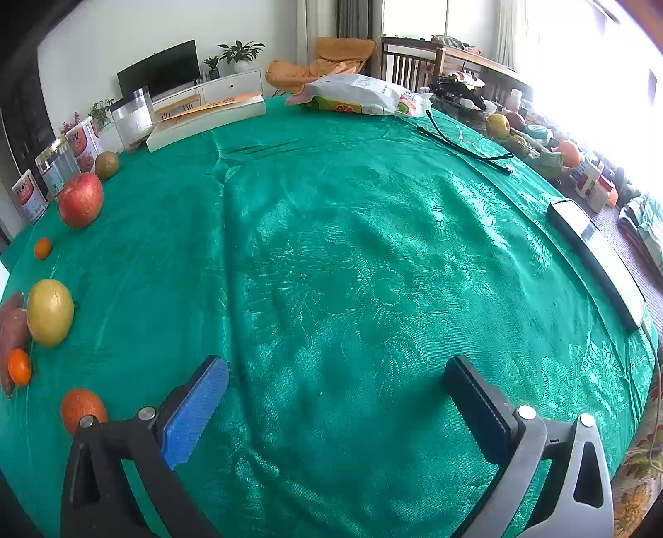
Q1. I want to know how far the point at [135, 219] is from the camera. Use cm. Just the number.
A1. 19

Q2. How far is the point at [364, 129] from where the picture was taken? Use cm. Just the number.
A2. 27

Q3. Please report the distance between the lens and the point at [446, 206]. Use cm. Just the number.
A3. 18

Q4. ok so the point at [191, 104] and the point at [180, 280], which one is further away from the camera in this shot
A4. point at [191, 104]

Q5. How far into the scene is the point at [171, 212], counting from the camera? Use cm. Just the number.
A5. 19

